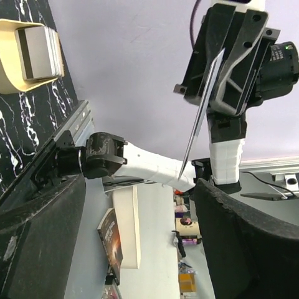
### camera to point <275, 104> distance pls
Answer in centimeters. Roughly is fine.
72 cm.

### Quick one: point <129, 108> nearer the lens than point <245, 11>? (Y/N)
N.

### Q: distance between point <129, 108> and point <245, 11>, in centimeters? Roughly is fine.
55 cm.

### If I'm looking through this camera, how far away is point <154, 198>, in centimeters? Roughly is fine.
246 cm.

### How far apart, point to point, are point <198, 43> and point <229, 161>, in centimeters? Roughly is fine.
28 cm.

